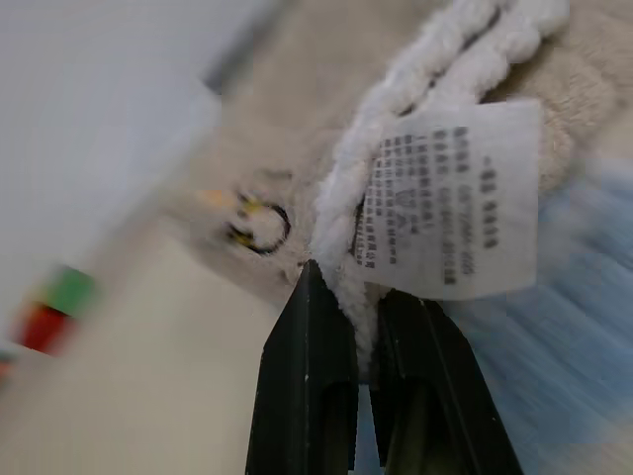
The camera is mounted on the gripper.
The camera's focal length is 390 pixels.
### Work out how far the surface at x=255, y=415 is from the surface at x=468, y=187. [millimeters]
50 mm

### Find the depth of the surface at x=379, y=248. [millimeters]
71 mm

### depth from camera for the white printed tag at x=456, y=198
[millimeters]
65 mm

